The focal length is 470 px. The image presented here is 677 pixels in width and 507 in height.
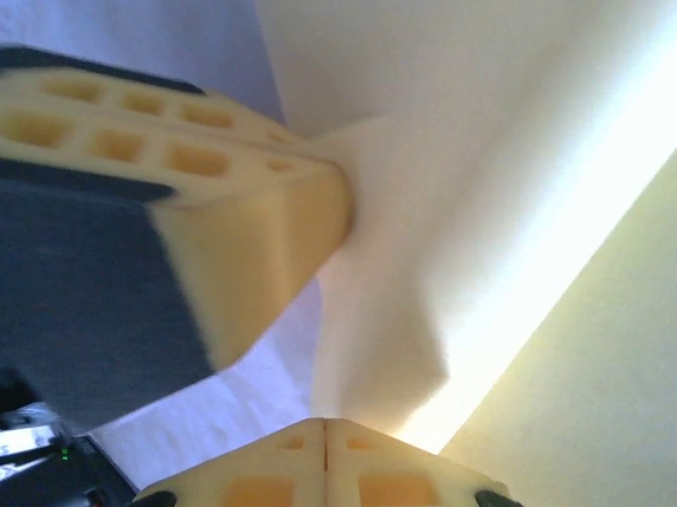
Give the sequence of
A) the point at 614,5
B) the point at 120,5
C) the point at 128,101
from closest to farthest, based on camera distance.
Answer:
the point at 614,5 → the point at 128,101 → the point at 120,5

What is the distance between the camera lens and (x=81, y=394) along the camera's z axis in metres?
0.078

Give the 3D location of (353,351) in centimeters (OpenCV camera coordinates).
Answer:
(0.3, 2.2, 10.6)

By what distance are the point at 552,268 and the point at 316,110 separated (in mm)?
54

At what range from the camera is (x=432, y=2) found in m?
0.072

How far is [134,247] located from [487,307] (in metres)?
0.056

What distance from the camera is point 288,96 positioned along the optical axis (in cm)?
10.0

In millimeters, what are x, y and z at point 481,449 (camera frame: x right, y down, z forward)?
(27, 37, 86)

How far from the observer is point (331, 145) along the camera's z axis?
0.095 m

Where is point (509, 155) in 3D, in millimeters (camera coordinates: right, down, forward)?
(25, -14, 70)

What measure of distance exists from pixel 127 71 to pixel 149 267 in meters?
0.054

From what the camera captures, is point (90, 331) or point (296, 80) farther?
point (296, 80)

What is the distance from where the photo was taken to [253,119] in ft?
0.313

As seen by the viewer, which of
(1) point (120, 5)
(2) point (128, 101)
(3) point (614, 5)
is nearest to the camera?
(3) point (614, 5)

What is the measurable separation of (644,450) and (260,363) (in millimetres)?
97

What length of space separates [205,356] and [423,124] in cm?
5.4

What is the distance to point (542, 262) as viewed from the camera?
0.070 metres

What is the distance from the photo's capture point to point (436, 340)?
88 millimetres

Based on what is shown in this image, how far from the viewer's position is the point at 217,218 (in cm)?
6.5

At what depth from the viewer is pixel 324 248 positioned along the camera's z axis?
0.091 meters

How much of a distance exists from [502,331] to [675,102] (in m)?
0.040

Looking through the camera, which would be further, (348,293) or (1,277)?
(348,293)
